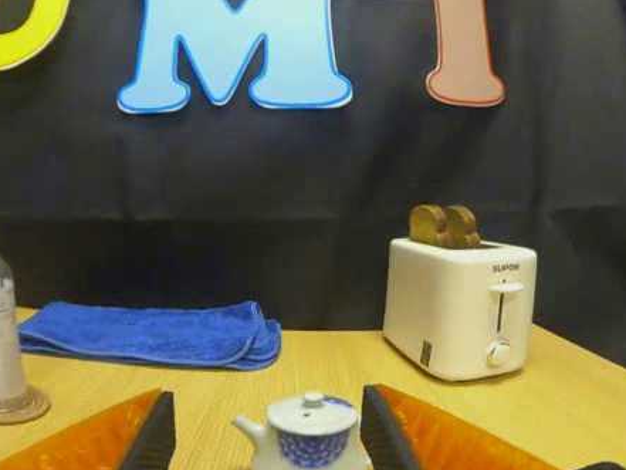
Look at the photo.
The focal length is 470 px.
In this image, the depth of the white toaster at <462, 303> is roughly 0.459 meters.
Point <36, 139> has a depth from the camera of 0.606 meters.
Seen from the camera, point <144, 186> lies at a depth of 0.635 meters.
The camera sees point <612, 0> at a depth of 0.616 meters.
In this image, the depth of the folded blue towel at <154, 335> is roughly 0.546 meters.
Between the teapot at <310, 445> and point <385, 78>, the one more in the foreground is the teapot at <310, 445>.
